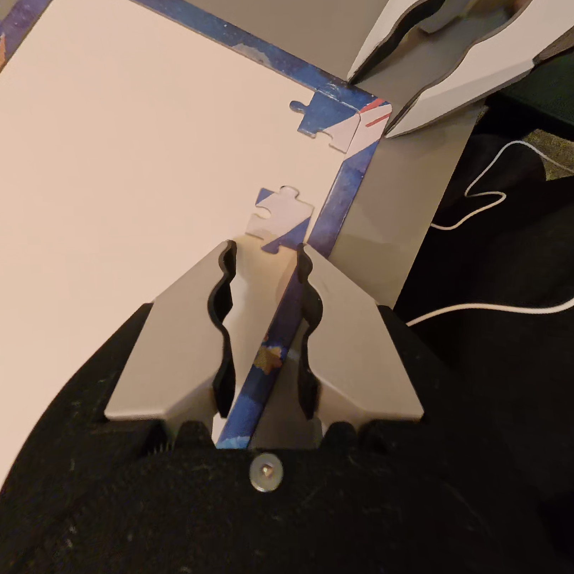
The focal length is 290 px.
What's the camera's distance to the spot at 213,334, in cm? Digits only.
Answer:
8.2
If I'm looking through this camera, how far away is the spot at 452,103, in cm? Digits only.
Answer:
14.6
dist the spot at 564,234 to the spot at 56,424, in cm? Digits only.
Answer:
21.5
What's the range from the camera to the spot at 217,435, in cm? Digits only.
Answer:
14.2
